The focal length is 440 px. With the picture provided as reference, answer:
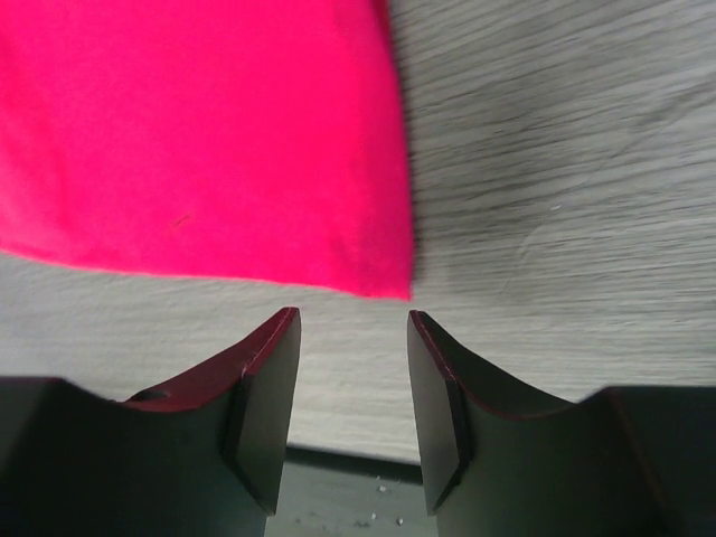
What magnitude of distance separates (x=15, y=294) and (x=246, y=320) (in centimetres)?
22.5

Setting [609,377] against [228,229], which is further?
[228,229]

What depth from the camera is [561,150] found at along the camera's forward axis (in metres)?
0.122

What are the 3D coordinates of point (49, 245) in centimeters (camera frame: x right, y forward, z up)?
(-18.6, 26.0, 1.3)

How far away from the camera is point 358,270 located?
6.72 inches

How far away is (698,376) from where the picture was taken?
5.40 inches

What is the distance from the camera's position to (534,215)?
0.441ft

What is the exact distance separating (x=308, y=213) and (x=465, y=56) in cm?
7.7

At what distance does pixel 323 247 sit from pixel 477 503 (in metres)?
0.118

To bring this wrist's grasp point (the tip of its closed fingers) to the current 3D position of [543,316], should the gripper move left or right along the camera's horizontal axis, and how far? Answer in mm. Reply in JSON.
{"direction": "right", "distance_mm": 66}

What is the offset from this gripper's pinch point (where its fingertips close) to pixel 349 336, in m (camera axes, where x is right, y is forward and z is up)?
(-0.002, 0.046, -0.012)

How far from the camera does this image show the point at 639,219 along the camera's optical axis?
0.122m

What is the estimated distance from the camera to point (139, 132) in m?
0.180

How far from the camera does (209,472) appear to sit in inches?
2.46

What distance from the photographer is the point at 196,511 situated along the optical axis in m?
0.065

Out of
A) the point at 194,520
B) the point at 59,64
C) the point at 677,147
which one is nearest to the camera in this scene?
the point at 194,520

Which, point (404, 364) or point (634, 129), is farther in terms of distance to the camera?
point (404, 364)

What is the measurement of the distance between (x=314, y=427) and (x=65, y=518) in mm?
217

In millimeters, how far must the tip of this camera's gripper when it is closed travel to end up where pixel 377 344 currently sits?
45

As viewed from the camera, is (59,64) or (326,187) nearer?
(326,187)

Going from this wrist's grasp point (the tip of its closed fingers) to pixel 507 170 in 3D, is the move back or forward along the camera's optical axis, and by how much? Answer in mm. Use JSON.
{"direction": "back", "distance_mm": 18}

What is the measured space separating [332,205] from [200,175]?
61 mm

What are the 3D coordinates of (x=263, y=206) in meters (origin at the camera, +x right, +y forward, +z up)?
(-0.038, 0.173, 0.024)

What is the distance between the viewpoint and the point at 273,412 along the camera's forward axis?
10.4cm

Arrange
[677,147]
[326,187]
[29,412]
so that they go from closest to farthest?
[29,412] < [677,147] < [326,187]

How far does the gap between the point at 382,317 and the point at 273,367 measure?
0.276 ft

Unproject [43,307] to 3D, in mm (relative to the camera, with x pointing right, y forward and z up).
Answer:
(-230, 314, -28)
